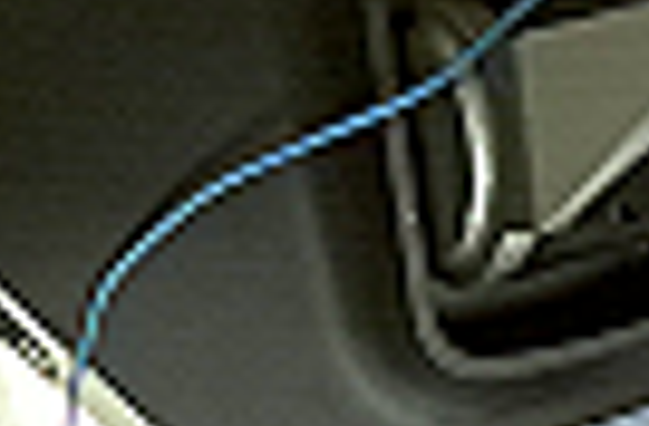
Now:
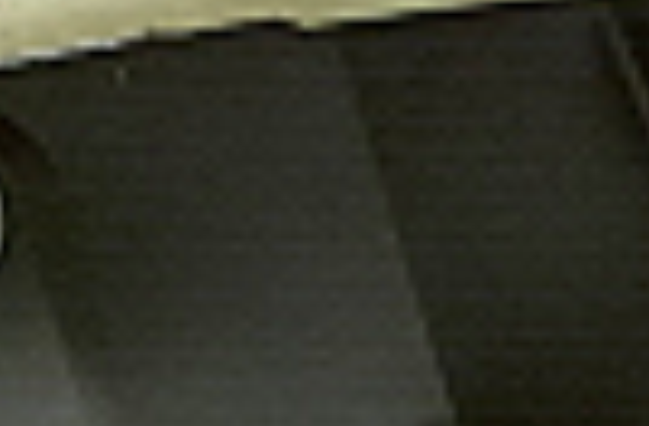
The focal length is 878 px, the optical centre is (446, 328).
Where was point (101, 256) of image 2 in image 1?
out of view
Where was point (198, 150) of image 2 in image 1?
out of view
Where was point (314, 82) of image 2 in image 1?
out of view
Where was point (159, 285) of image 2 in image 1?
out of view
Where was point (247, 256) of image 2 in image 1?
out of view
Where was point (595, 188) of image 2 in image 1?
out of view
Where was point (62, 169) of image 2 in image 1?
out of view
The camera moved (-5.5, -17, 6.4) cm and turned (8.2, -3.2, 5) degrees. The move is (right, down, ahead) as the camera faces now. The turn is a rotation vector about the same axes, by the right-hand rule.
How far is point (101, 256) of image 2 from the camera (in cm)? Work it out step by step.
Match in image 1: out of view, so can't triangulate
Depth by eye ≈ 33.3 cm
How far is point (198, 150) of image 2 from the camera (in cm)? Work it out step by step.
Match in image 1: out of view, so can't triangulate
Depth by eye ≈ 35.0 cm
